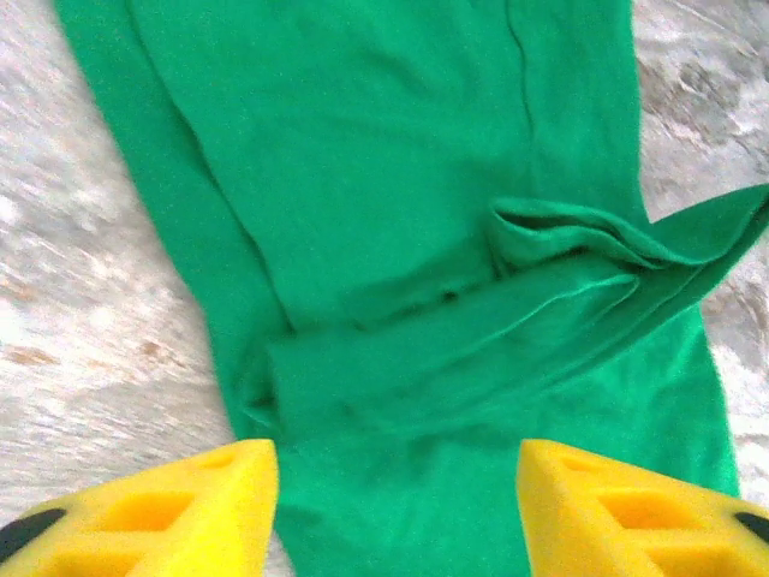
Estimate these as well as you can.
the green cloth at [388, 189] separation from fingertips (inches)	4.6
